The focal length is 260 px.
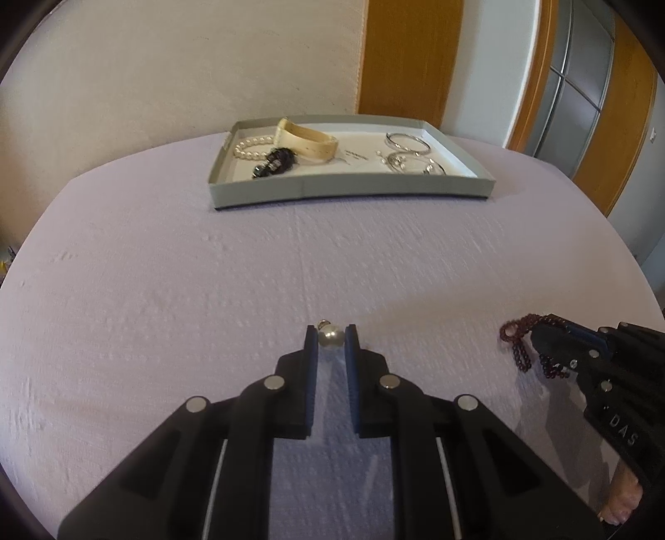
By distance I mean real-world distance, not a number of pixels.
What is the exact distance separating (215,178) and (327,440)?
8.85 inches

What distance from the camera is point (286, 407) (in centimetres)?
6.9

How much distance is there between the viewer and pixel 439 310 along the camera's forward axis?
15.5 cm

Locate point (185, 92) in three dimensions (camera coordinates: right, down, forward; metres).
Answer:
(-0.238, -0.293, 0.287)

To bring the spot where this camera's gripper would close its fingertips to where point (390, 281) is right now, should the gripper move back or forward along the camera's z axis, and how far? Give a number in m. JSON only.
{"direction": "forward", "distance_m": 0.037}

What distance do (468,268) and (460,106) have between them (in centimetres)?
38.6

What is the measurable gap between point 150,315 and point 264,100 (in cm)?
36.4

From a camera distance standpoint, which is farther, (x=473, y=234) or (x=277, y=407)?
(x=473, y=234)

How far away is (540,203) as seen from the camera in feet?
0.904

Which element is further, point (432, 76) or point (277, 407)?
point (432, 76)

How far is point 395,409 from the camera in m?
0.065

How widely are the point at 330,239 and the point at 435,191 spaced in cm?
12.6

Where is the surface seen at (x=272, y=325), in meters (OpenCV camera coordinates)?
(-0.034, 0.031, 0.144)

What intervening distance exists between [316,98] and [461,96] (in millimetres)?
272

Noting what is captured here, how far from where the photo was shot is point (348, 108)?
1.199 ft

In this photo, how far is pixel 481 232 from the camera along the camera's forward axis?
0.211m

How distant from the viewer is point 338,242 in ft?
0.620

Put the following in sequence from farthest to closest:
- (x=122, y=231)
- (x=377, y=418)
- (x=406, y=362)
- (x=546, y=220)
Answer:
1. (x=546, y=220)
2. (x=122, y=231)
3. (x=406, y=362)
4. (x=377, y=418)

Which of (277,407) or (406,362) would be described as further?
(406,362)

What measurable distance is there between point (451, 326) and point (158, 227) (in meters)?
0.252

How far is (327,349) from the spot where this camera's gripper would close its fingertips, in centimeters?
1.0

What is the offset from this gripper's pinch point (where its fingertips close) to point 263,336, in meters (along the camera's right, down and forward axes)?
(-0.038, 0.002, 0.008)

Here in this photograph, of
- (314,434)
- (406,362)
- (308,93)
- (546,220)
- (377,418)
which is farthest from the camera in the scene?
(308,93)

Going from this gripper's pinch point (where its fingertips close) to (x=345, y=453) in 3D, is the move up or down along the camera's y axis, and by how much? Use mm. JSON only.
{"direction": "down", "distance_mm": 53}

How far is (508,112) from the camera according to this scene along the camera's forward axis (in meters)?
0.362

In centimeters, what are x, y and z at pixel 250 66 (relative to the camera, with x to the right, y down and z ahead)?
(-12.4, -31.7, 28.2)

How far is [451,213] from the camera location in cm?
22.4
